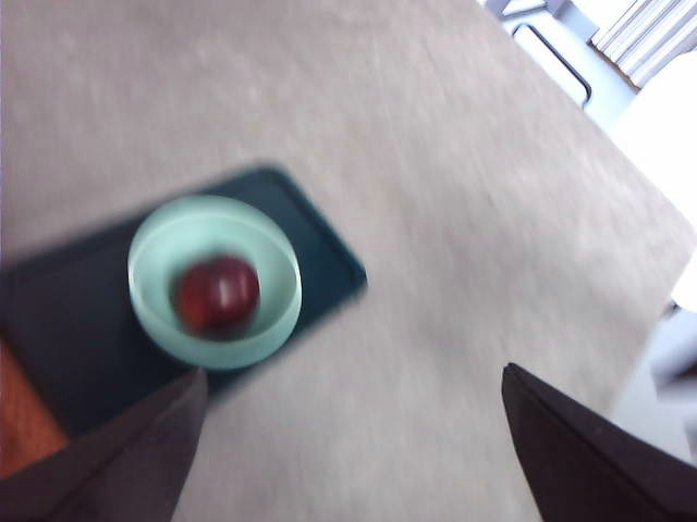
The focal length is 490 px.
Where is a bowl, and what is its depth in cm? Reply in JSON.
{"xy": [192, 228], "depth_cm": 39.2}
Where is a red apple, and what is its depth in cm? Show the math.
Position in the image: (216, 298)
Edges: (175, 302), (258, 284)
Size in the image = √((258 - 175)² + (302 - 284)²) = 85 px
Physical size ≈ 6.2 cm
Depth = focal length · physical size / size in the image = 490 · 6.2 / 85 = 35.7 cm
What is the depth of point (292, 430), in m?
0.382
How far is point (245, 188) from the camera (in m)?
0.474
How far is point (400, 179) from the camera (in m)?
0.571
